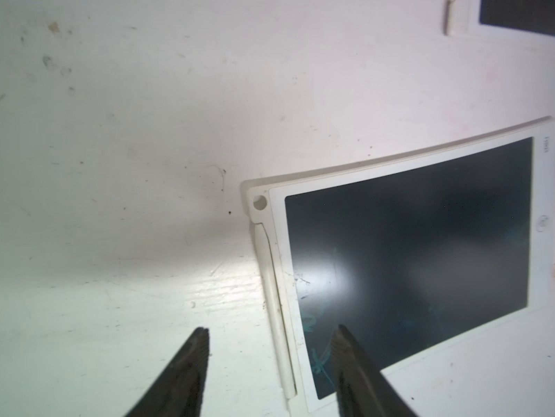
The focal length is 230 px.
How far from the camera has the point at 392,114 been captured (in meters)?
0.154

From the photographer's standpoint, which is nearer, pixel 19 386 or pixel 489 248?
pixel 19 386

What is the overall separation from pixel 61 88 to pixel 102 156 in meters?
0.033

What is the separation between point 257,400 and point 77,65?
21.3 cm

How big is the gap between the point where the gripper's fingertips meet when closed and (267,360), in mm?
79

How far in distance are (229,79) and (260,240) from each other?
3.45 inches

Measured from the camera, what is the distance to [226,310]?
0.481 feet

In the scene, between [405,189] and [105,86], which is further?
[405,189]

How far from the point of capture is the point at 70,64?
108 mm

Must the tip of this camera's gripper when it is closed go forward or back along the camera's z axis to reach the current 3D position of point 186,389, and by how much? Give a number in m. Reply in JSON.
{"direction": "back", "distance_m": 0.024}

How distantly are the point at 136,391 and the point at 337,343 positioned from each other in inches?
5.18

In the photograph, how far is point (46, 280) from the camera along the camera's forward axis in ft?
0.392

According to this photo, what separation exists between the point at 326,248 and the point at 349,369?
84mm

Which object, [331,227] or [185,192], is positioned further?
[331,227]

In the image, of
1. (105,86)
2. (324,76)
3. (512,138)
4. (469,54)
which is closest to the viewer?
(105,86)

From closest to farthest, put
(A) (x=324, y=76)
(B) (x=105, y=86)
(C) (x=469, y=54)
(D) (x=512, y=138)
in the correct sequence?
(B) (x=105, y=86) < (A) (x=324, y=76) < (C) (x=469, y=54) < (D) (x=512, y=138)

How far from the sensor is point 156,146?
0.402ft

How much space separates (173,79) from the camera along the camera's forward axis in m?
0.119

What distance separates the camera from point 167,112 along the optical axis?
121mm

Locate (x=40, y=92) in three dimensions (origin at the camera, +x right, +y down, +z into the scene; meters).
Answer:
(-0.113, -0.052, 0.107)

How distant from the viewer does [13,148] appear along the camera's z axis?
0.354 ft

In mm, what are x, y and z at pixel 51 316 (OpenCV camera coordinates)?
(-122, 54, 123)

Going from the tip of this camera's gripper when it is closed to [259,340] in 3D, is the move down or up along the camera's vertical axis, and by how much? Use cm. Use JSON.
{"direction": "down", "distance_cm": 3.3}

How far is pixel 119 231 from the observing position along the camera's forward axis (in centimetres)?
12.5

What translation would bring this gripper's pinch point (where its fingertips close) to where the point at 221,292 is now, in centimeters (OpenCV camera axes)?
(-3.3, -0.1, 4.8)

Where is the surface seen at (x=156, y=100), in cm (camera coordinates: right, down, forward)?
(-6.3, -5.3, 11.9)

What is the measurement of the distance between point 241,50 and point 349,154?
85mm
